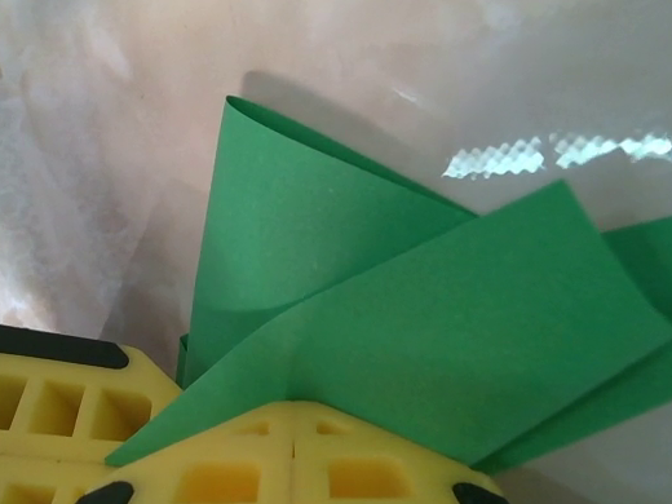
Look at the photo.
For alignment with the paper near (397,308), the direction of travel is right.
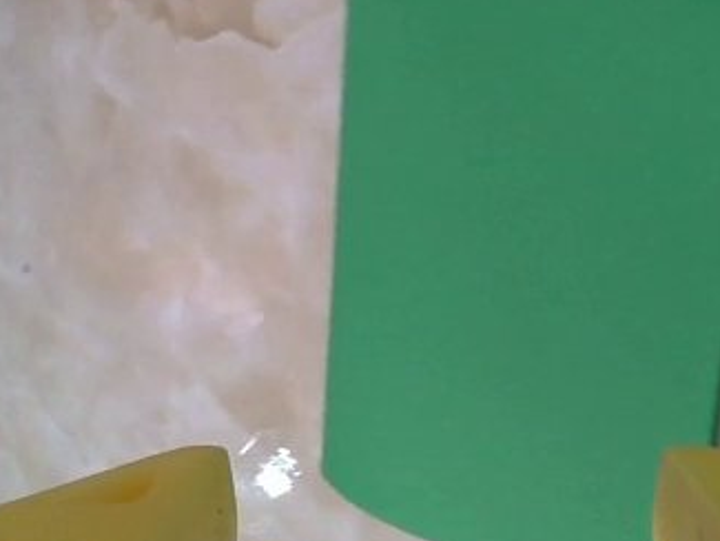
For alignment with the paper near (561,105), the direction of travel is right.
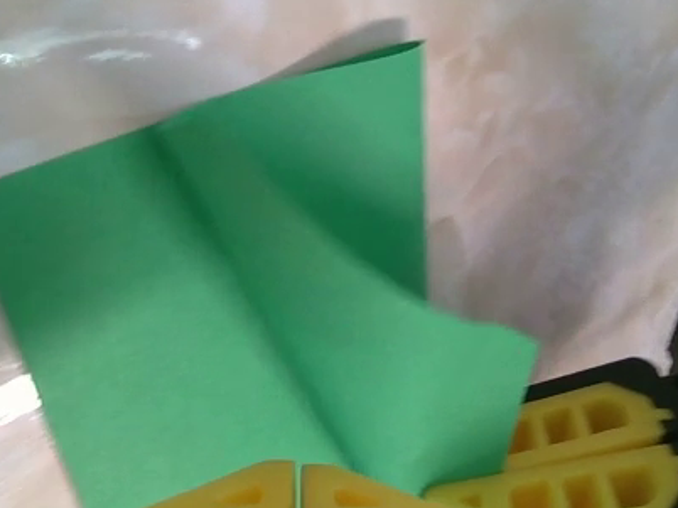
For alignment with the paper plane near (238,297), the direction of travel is left.
